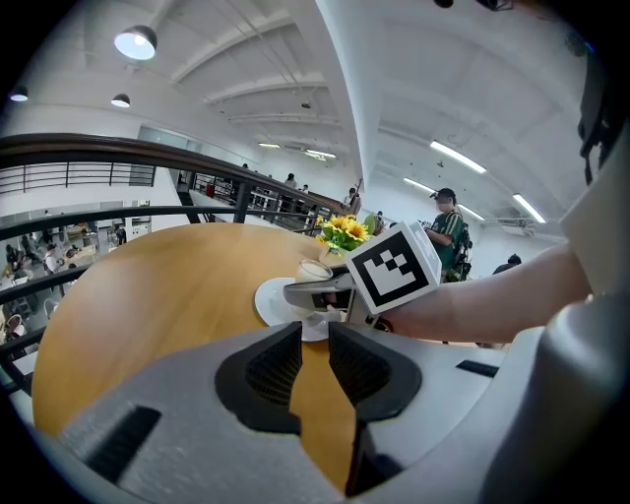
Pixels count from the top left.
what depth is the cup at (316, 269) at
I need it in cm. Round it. 23 cm
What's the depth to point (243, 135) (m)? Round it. 5.13 m
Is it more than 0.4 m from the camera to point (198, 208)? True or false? true
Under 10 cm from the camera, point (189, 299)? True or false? false
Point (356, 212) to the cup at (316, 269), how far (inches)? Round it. 112 in
